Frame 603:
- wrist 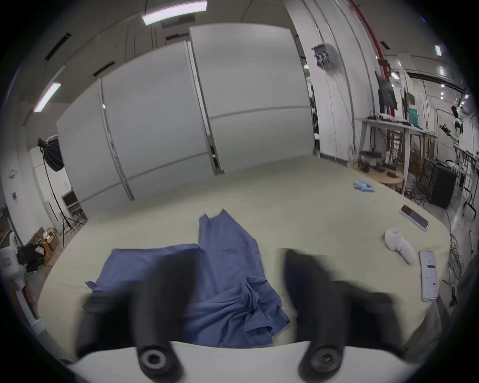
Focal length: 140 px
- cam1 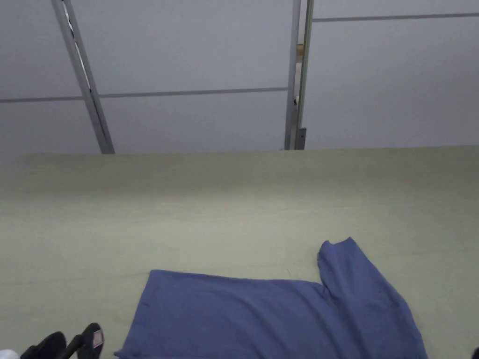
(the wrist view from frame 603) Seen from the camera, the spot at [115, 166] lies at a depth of 1103 mm.
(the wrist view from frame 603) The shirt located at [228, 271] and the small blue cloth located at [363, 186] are 667 mm apart.
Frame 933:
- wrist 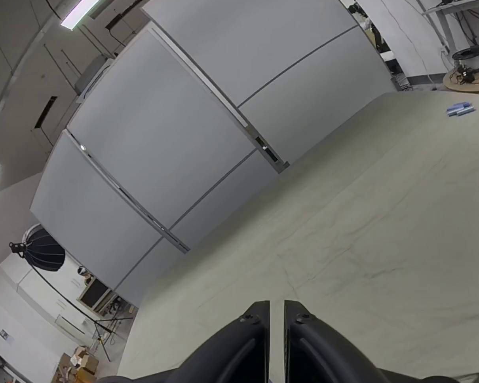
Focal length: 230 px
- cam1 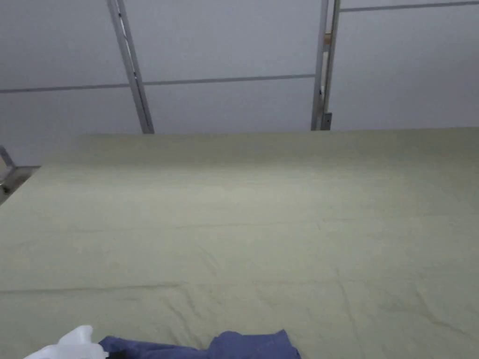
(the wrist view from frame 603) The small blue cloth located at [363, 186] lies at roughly 496 mm from the camera.
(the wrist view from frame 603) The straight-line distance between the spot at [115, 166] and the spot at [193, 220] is 1305 mm.
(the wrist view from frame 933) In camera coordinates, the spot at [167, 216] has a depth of 1708 mm.
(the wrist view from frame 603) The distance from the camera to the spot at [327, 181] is 618 mm.
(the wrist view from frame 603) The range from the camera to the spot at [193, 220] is 546 mm.
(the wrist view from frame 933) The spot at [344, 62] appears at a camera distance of 1380 mm.
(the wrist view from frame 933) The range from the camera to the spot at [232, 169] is 1616 mm.
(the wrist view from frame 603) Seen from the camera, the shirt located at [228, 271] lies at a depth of 311 mm.
